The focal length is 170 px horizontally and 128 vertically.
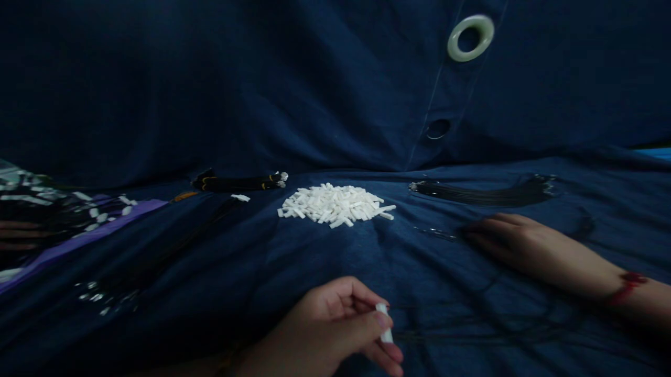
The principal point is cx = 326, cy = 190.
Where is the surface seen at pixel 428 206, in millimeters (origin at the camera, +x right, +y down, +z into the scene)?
(202, 43, 331)

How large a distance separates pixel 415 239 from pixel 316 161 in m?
0.31

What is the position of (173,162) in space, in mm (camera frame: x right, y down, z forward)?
(-418, -101, 455)

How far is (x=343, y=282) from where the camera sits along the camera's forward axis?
6.65 inches

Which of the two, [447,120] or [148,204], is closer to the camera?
[447,120]

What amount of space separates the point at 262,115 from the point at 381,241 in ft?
1.36

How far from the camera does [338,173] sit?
1.473 ft

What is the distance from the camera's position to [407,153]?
1.278ft

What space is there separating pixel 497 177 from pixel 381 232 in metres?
0.36

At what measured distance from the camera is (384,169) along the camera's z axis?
423mm

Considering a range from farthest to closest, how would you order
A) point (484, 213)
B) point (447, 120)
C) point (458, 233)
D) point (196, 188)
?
point (196, 188)
point (447, 120)
point (484, 213)
point (458, 233)

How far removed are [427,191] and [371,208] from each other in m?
0.15

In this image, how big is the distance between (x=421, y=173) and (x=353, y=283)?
0.37m

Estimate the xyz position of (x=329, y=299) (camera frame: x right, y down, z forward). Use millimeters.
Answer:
(2, 135, 154)

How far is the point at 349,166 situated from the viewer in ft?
1.43

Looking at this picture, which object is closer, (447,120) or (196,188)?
(447,120)

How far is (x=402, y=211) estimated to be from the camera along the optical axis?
323 millimetres

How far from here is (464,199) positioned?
34.5 centimetres

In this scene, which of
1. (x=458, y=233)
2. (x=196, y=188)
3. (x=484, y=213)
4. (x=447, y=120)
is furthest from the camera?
(x=196, y=188)

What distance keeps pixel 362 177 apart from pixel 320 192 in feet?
0.46

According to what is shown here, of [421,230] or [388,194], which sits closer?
[421,230]

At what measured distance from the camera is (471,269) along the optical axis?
0.21m

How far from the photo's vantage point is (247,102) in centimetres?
35.2
